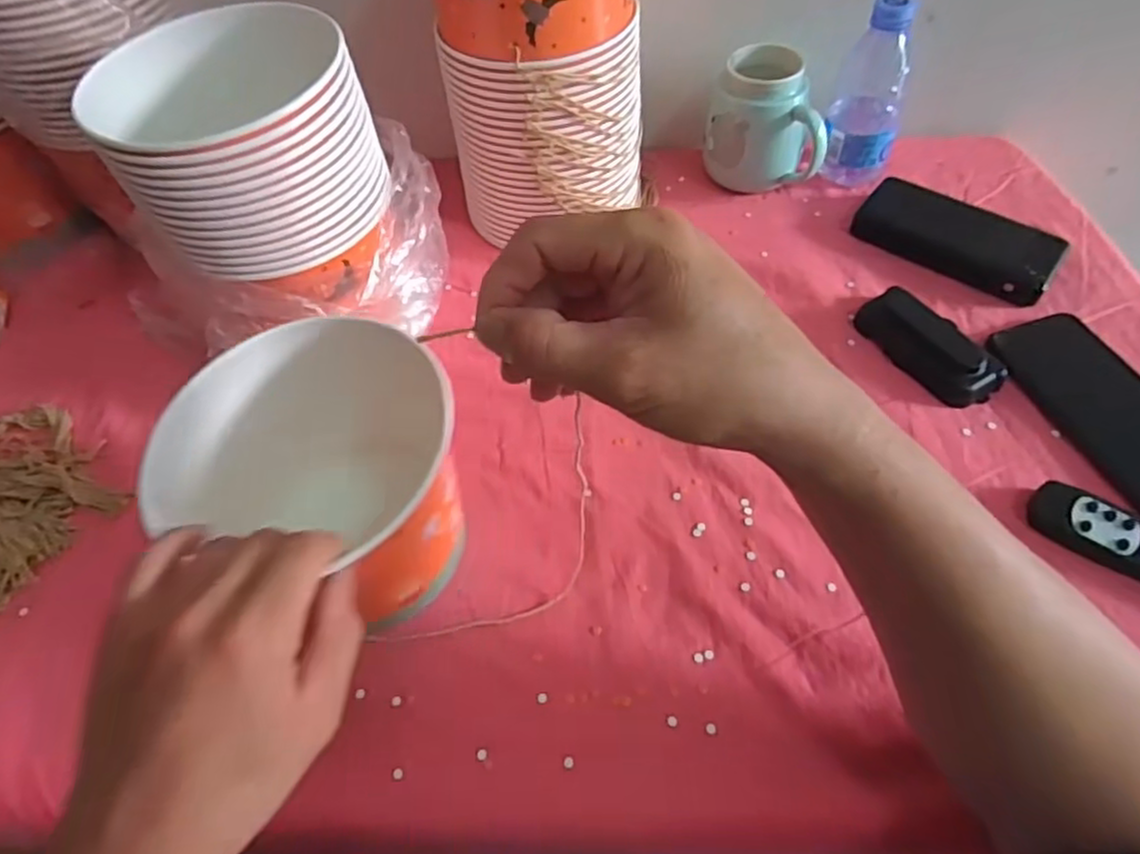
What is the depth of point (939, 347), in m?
0.509
